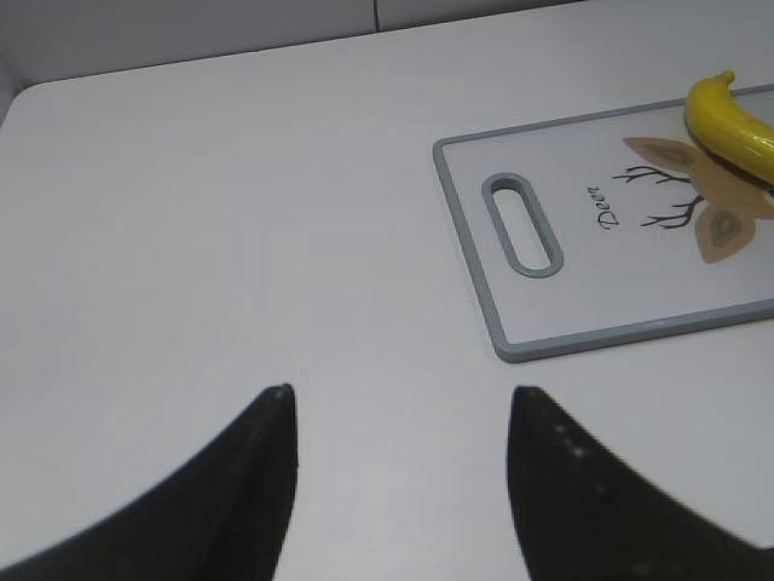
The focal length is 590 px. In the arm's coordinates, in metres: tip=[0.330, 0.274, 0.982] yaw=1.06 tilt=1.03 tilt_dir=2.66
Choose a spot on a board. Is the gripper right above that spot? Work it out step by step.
Board: pixel (484, 292)
Spot straight below the gripper: below the image
Gap right in the image ≈ 0.054 m
Gap up in the image ≈ 0.199 m
Image right, in the arm's axes = (cos(yaw), sin(yaw)) = (cos(1.06), sin(1.06)) = (0.489, 0.872)
Image up, in the arm's axes = (-sin(yaw), cos(yaw)) = (-0.872, 0.489)
Move = gap right * image right + gap up * image up = 0.054 * (0.489, 0.872) + 0.199 * (-0.872, 0.489) = (-0.147, 0.144) m
Target = tip + move = (0.330, 0.274) + (-0.147, 0.144) = (0.183, 0.418) m
Length of the move = sqrt((-0.147)^2 + 0.144^2) = 0.206 m
Lined up (within 0.02 m)? 0.206 >= 0.02, so no
